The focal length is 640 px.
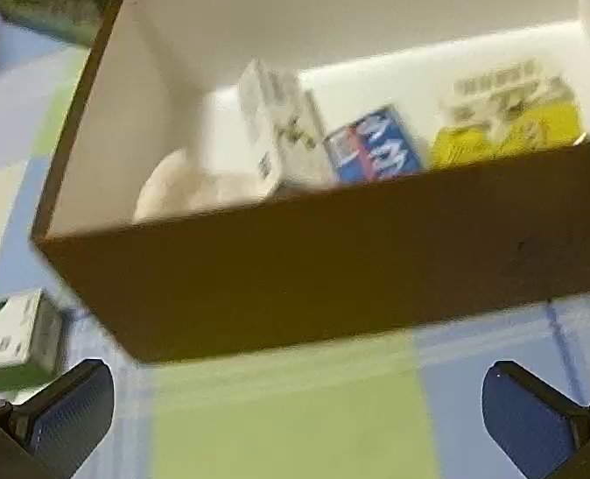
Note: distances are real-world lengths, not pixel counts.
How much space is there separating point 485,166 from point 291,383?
15.8cm

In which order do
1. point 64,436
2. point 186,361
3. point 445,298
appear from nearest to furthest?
point 64,436 < point 445,298 < point 186,361

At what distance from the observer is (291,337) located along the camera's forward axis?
0.345m

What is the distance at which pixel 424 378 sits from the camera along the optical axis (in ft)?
1.055

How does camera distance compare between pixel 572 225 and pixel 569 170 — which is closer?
pixel 569 170

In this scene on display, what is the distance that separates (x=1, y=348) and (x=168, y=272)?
14.7cm

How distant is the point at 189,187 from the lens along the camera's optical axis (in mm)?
351

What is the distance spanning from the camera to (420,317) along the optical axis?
33.4 cm

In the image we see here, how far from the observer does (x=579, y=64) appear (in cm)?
43.2

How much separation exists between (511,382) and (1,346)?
33.5 cm

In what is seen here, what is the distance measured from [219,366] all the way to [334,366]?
0.065 meters

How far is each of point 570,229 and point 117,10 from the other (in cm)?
32.7

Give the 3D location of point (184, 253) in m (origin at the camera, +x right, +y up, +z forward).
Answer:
(-0.048, -0.006, 0.285)

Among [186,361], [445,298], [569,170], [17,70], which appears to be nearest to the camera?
[569,170]

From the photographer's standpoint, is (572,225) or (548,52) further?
(548,52)

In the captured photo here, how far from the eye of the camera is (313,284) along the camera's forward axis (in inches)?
12.01

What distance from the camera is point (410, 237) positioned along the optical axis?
0.281 meters

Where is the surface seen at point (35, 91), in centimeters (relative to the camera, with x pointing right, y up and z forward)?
(-25.4, 14.3, 59.5)

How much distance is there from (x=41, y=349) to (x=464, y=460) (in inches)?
9.80

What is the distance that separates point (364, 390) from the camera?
0.326 m

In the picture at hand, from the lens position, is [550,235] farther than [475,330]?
No

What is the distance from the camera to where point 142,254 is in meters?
0.286

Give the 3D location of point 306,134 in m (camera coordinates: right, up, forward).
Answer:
(0.007, 0.067, 0.414)
